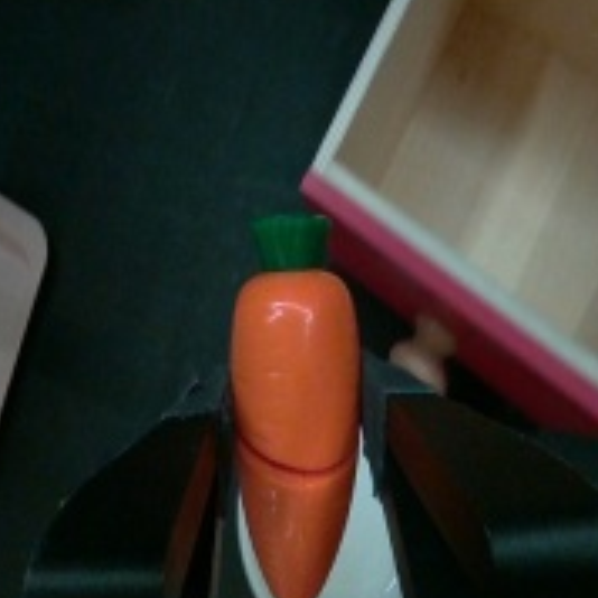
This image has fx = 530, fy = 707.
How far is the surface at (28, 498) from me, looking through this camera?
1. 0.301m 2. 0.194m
1
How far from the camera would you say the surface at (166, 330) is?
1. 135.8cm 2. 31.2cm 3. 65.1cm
2
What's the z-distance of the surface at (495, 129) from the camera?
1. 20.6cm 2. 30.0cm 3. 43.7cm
2
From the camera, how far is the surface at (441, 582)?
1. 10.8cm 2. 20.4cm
1
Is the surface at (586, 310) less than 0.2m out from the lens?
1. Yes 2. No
2
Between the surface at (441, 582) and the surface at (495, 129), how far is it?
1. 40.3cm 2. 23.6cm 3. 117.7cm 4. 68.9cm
2
